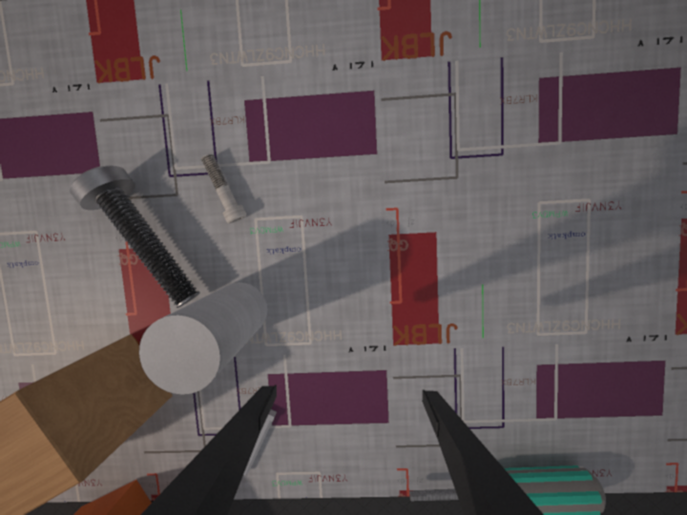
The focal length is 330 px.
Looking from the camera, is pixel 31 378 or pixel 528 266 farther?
pixel 31 378

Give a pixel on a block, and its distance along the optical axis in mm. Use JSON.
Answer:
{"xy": [72, 423], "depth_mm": 156}

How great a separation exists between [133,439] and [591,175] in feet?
1.112

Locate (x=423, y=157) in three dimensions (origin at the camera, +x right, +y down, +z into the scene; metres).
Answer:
(0.048, -0.060, 0.197)

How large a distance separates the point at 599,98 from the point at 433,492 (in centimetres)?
25.6

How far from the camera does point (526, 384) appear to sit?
0.210 metres

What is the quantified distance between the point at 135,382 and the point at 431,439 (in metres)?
0.190

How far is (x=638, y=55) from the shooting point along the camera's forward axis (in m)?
0.186

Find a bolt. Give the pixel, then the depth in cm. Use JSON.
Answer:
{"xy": [223, 190], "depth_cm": 19.4}

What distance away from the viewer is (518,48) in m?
0.188

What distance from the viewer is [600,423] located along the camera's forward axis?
0.211m

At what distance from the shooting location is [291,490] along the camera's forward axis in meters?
0.225

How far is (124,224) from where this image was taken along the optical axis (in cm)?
18.7

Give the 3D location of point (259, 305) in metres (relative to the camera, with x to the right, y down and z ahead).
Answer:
(-0.050, 0.029, 0.197)

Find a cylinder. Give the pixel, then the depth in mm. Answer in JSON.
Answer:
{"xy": [201, 338], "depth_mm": 138}

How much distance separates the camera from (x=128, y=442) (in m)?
0.226

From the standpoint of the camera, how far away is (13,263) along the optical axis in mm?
215

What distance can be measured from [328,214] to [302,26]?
10.9 cm

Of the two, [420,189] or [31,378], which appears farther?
[31,378]

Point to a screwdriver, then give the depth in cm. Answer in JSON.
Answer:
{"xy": [546, 490], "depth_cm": 19.5}
